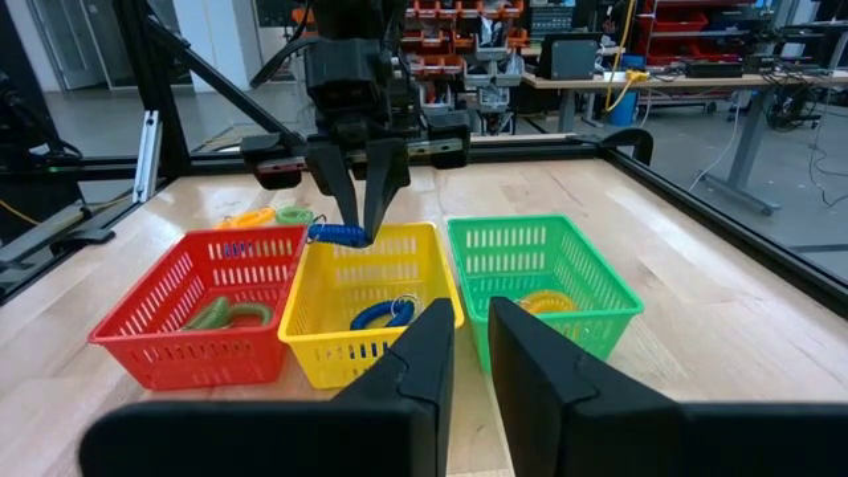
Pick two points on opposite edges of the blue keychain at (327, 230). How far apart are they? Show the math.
True size ~ 4.3 cm
Endpoints: (308, 228), (364, 234)
Size in pixels = sqrt((364 - 308)**2 + (234 - 228)**2) = 56 px
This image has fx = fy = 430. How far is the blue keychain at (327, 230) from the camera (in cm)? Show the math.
Distance from the camera = focal length * true size / size in pixels = 430 * 4.3 / 56 = 33.0 cm
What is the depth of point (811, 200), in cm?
260.5
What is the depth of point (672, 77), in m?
2.192
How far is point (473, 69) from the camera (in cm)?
210.9
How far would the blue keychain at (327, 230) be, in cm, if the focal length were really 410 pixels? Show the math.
Distance from the camera = focal length * true size / size in pixels = 410 * 4.3 / 56 = 31.5 cm
